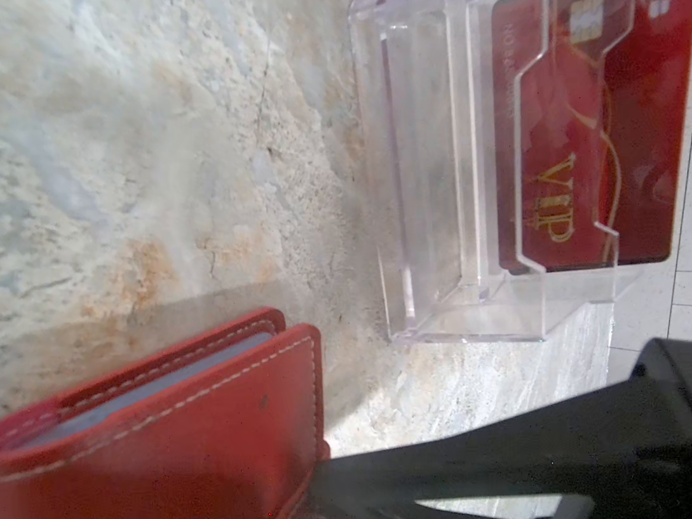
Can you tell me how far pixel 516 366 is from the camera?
0.282 meters

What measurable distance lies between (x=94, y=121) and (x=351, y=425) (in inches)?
4.52

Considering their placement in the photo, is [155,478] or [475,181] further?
[475,181]

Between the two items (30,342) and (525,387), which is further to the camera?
(525,387)

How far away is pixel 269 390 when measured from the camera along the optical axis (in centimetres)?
9.9

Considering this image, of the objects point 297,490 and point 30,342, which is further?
point 297,490

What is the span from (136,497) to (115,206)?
0.051 meters

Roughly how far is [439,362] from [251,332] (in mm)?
115

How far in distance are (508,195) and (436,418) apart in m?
0.094

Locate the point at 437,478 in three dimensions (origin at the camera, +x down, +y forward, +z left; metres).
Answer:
(0.050, 0.103, -0.021)

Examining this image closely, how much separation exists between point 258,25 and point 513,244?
0.117m

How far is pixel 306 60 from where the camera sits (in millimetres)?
119

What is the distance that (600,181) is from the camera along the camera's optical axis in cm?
16.4

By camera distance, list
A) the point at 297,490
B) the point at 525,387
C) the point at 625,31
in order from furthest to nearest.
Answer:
the point at 525,387
the point at 625,31
the point at 297,490

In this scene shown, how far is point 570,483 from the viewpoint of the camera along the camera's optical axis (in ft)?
0.316

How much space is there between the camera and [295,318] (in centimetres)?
12.0

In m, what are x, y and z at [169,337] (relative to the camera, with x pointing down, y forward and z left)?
(0.016, 0.087, 0.039)

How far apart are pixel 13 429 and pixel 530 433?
105mm

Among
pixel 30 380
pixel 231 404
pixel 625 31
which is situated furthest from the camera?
pixel 625 31

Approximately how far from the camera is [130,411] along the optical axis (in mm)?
69

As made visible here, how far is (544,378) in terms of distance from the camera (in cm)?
33.8

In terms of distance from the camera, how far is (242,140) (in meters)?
0.102

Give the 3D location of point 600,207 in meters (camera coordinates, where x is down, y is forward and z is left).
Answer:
(-0.015, 0.167, -0.086)
